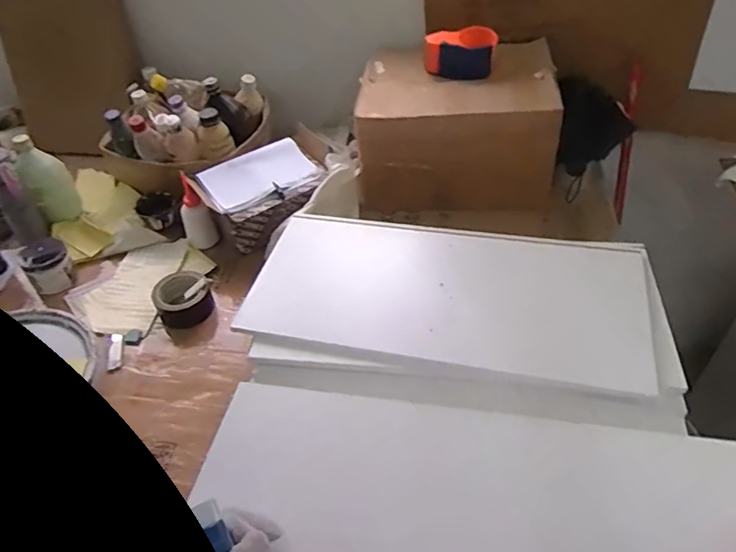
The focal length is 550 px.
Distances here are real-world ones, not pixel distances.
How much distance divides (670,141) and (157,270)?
43.80 inches

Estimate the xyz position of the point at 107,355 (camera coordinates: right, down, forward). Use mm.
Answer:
(-434, 133, 918)

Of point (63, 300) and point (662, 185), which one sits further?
point (662, 185)

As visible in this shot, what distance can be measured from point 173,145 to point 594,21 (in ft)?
2.820

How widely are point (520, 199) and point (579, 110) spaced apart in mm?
217

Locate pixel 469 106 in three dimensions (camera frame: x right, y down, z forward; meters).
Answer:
(0.186, -0.310, 1.013)

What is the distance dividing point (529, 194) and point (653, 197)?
0.407 meters

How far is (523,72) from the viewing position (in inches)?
41.46

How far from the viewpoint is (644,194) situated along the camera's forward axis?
128.2cm

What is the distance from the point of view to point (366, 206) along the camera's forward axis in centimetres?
112.7

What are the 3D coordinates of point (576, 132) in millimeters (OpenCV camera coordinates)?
(414, -285, 1097)

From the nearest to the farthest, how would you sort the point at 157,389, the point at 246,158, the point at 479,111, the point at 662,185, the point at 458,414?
the point at 458,414
the point at 157,389
the point at 479,111
the point at 246,158
the point at 662,185

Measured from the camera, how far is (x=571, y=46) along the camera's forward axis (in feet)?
3.736

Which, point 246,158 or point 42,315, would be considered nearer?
point 42,315

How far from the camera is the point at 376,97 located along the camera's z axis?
103.1cm

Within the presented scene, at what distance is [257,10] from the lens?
1092mm

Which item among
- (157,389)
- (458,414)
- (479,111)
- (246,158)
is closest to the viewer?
(458,414)

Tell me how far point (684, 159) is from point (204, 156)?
1.028m

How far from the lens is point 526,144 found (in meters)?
1.014

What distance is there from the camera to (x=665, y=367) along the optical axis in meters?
0.729

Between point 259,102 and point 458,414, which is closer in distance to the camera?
point 458,414

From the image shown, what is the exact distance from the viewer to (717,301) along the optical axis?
1359 millimetres

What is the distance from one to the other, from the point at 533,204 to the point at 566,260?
0.791ft
